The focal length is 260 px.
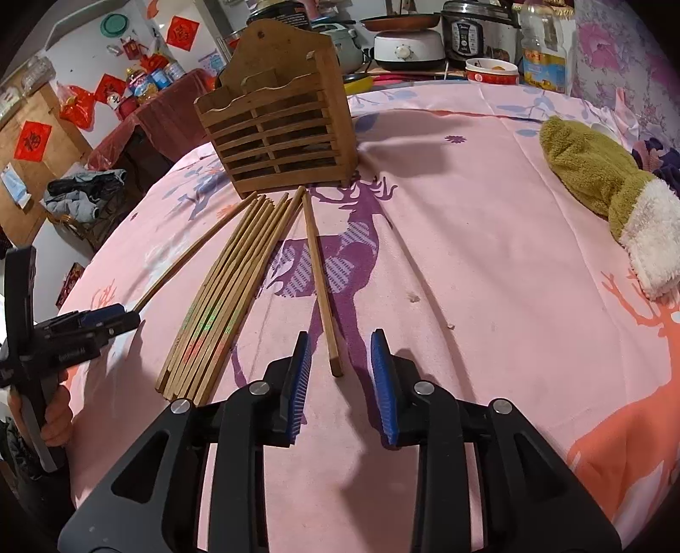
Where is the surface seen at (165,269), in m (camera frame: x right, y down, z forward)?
(-0.196, -0.003, 0.247)

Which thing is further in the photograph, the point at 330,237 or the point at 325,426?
the point at 330,237

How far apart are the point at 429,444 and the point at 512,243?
155 mm

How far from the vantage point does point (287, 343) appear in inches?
6.15

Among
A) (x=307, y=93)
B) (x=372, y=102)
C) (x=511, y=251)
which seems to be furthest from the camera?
(x=372, y=102)

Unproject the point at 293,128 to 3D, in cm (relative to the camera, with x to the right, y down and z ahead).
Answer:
(-4.4, -13.4, 21.6)

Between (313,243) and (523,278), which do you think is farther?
(313,243)

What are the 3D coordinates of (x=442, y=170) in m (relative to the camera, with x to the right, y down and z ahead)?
(0.098, -0.097, 0.224)

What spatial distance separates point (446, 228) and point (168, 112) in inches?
76.45

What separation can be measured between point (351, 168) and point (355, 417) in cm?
22.7

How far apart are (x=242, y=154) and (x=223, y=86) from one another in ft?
0.335

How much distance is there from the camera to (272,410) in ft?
0.233

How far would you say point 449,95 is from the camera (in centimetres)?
35.0

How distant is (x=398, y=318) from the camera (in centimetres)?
14.5

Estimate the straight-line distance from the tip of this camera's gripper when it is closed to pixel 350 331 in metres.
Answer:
0.021

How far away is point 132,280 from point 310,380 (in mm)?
282

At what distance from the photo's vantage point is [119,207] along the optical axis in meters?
1.396

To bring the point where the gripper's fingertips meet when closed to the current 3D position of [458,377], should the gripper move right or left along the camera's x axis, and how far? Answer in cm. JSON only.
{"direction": "right", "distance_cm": 5.8}

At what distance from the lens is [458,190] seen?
20.1 cm

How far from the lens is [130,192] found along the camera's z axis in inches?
61.06

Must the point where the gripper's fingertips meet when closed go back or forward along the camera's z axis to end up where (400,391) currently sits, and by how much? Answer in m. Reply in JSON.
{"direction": "back", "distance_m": 0.052}

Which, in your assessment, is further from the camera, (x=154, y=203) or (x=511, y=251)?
(x=154, y=203)

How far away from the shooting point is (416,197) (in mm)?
204

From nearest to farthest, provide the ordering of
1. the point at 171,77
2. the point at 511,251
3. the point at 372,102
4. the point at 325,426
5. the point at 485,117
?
the point at 325,426
the point at 511,251
the point at 485,117
the point at 372,102
the point at 171,77

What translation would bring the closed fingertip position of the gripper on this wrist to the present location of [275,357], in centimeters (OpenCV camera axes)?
(-4.1, 1.6, 2.2)

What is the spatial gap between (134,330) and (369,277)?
238 mm

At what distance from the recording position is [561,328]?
0.109 metres
